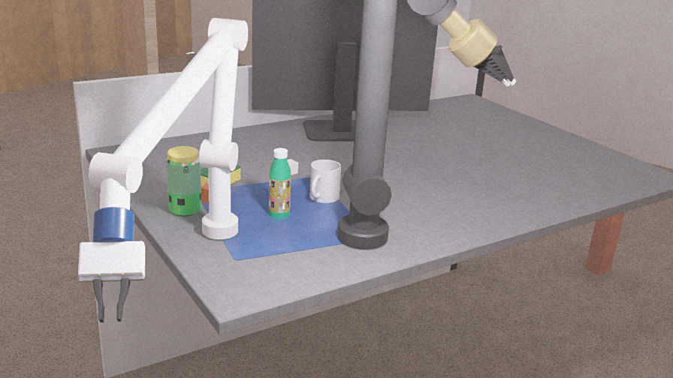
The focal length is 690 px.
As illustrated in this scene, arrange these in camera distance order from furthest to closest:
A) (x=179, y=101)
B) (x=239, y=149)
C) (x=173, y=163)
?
1. (x=239, y=149)
2. (x=173, y=163)
3. (x=179, y=101)

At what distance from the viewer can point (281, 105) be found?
207.1cm

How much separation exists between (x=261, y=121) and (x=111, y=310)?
0.746 m

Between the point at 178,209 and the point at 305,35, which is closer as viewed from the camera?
the point at 178,209

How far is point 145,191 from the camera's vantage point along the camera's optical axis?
166.9cm

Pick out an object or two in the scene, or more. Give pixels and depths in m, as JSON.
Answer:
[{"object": "bottle", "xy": [279, 185], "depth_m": 1.539}, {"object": "jar", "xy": [184, 181], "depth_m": 1.520}, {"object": "monitor", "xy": [326, 61], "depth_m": 2.035}, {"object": "mug", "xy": [325, 181], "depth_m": 1.640}]

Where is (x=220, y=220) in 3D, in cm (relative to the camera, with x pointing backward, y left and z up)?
(-146.2, 24.6, -6.8)

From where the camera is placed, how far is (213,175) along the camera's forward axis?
1.421m

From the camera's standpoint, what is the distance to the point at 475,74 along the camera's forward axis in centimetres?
258.0

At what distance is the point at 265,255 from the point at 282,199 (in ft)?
0.581

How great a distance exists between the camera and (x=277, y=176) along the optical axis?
5.020ft

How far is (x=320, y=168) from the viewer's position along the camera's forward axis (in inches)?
66.84

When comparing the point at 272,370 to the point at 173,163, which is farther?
the point at 272,370

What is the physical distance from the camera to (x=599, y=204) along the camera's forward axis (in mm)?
1747

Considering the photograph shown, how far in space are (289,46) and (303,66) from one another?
7.2cm

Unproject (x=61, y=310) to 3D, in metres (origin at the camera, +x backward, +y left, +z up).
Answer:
(-2.537, 1.009, -0.446)

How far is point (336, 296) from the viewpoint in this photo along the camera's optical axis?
1.332 m

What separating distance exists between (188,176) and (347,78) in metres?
0.699
